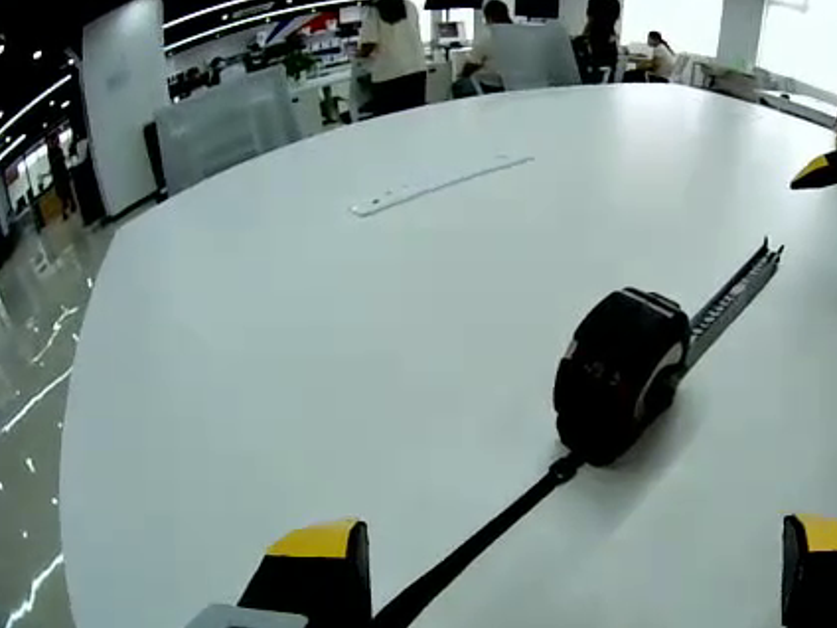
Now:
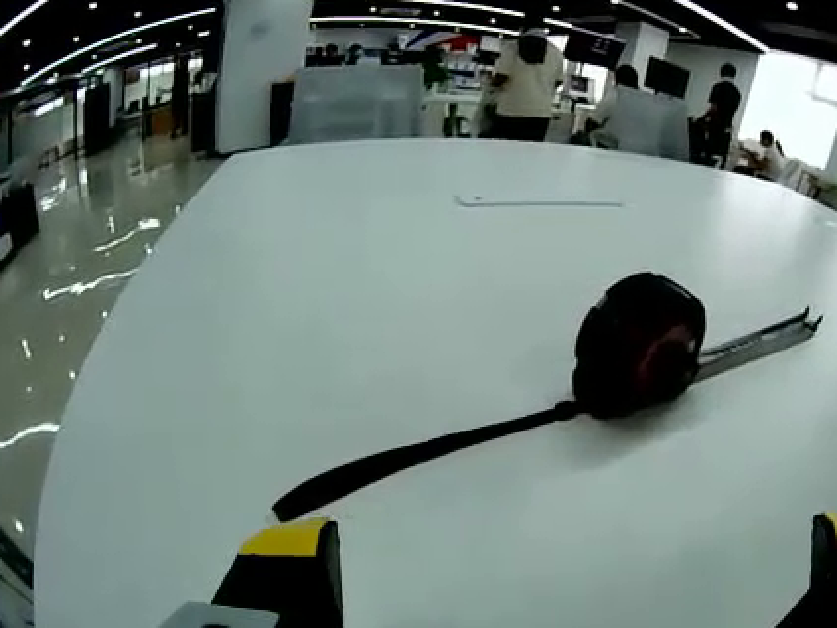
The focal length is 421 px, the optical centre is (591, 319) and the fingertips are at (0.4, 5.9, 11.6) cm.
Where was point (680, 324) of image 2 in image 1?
[669, 349]
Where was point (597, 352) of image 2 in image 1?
[579, 406]
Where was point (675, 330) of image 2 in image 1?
[665, 357]
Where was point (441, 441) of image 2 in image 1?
[454, 558]
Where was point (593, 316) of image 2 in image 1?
[566, 368]
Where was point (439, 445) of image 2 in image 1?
[453, 563]
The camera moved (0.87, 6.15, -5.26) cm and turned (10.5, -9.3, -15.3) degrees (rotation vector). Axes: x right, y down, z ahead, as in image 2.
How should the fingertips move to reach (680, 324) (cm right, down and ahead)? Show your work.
In image 1: (669, 349)
Lens distortion: small
Corrected for the turn = (669, 349) rotated by (-10.5, 9.3, 15.3) degrees = (724, 462)
Parallax in y = 462 - 324 = 138 px
Pixels from centre = 462 - 319 = 143 px
Depth = (focal length × move down - pixels from centre × move ahead) / parallax = (421 × 6.15 - 143 × (-5.26)) / 138 = (2589.15 - (-752.18)) / 138 = 3341.33 / 138 = 24.2 cm
Right of the camera = (x - centre x) × depth / focal length = (680 - 591) × 24.2 / 421 = 5.1 cm
Down from the camera = (y - centre y) × depth / focal length = (324 - 319) × 24.2 / 421 = 0.3 cm
From the fingertips = (right, down, depth) - fingertips = (5.1, 0.3, 24.2) - (0.4, 5.9, 11.6) = (4.7, -5.6, 12.6) cm
Between the fingers? no
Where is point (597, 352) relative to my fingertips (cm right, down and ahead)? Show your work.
In image 1: (579, 406)
Lens distortion: small
Corrected for the turn = (579, 406) rotated by (-10.5, 9.3, 15.3) degrees = (614, 493)
Parallax in y = 493 - 352 = 141 px
Pixels from centre = 493 - 319 = 174 px
Depth = (focal length × move down - pixels from centre × move ahead) / parallax = (421 × 6.15 - 174 × (-5.26)) / 141 = (2589.15 - (-915.24)) / 141 = 3504.39 / 141 = 24.9 cm
Right of the camera = (x - centre x) × depth / focal length = (597 - 591) × 24.9 / 421 = 0.4 cm
Down from the camera = (y - centre y) × depth / focal length = (352 - 319) × 24.9 / 421 = 2.0 cm
From the fingertips = (right, down, depth) - fingertips = (0.4, 2.0, 24.9) - (0.4, 5.9, 11.6) = (0.0, -3.9, 13.3) cm
Between the fingers? no
